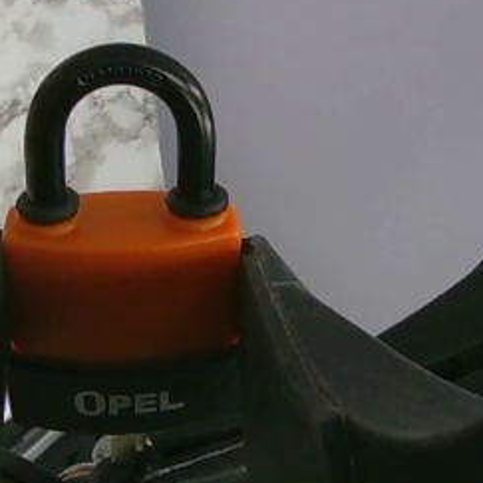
> What's the minimum gripper opening that fits around the padlock near (124,277)? Tell me briefly.
Just about 40 millimetres.
